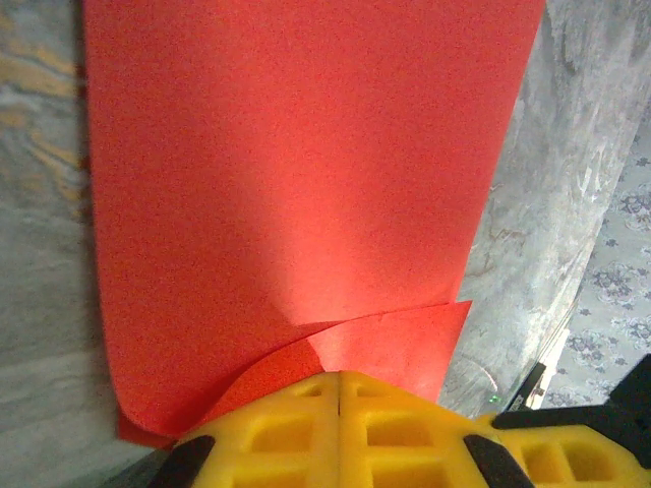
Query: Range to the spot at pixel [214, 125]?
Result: about 5.1 centimetres
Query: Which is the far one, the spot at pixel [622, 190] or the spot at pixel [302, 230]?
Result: the spot at pixel [622, 190]
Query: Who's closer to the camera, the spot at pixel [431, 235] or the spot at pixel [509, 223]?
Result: the spot at pixel [431, 235]
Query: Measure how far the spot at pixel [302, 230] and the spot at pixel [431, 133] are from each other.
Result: about 4.3 centimetres
